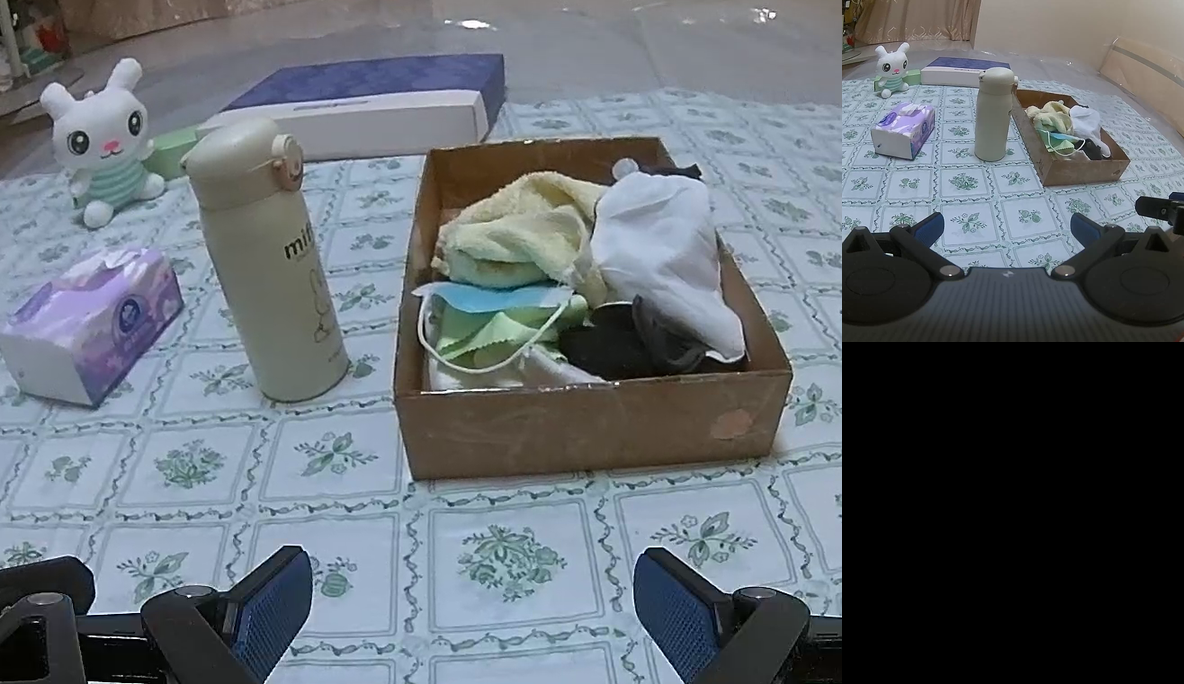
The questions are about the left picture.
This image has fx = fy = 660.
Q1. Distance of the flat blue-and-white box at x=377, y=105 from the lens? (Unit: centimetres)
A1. ~76.1 centimetres

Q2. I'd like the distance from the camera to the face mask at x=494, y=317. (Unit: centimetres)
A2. ~38.8 centimetres

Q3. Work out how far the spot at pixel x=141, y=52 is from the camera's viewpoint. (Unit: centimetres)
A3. ~184.3 centimetres

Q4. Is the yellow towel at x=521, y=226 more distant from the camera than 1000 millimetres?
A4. no

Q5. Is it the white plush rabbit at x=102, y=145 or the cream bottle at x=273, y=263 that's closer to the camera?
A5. the cream bottle

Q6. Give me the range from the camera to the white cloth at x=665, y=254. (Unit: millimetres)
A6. ~423 millimetres

